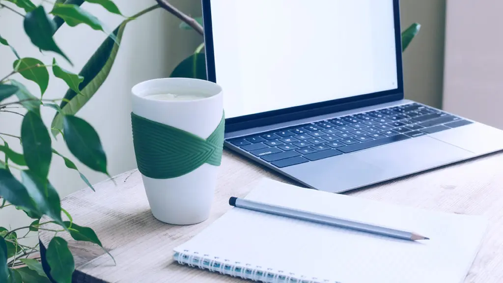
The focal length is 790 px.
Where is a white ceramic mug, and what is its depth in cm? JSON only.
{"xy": [192, 121], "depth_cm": 65.3}
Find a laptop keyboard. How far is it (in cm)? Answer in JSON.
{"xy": [347, 133], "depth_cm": 88.6}
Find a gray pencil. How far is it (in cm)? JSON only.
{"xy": [322, 219], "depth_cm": 66.8}
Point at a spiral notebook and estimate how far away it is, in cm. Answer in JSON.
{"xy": [332, 244], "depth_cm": 64.1}
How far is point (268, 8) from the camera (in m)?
0.895
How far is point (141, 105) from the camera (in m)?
0.658
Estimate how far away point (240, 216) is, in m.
0.683
